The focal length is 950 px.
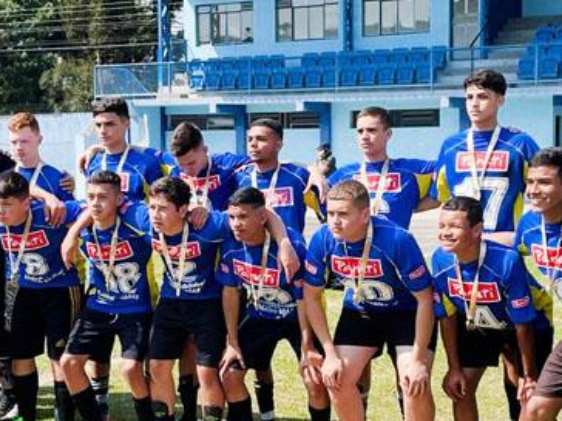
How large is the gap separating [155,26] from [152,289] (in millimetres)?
53691

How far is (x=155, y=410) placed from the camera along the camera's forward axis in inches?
264

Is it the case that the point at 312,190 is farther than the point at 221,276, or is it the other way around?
the point at 312,190

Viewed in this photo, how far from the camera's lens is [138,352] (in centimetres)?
612

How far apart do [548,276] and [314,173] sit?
2.55 metres

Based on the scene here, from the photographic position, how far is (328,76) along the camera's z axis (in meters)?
34.1

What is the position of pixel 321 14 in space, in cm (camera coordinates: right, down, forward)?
(159, -763, 3684)

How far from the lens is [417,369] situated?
5.41m

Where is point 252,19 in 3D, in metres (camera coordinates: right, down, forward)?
(-1.15, -7.72, 38.21)

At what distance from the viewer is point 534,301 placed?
5529 millimetres

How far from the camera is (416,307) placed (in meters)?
5.70

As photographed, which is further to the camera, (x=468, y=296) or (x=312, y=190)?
(x=312, y=190)

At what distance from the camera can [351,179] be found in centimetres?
597

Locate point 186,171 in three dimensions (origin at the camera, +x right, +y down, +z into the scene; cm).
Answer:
(-73, -30, 729)

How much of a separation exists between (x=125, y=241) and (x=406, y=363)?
80.5 inches

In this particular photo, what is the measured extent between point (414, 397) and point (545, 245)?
46.6 inches

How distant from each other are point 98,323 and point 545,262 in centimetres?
295

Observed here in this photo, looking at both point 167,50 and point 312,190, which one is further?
point 167,50

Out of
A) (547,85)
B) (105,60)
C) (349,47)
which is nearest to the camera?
(547,85)

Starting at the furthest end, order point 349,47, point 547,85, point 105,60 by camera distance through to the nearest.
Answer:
1. point 105,60
2. point 349,47
3. point 547,85

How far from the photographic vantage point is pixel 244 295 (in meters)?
6.51

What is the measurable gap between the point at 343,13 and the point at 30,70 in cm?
3016

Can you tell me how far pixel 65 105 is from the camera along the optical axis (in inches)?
2358
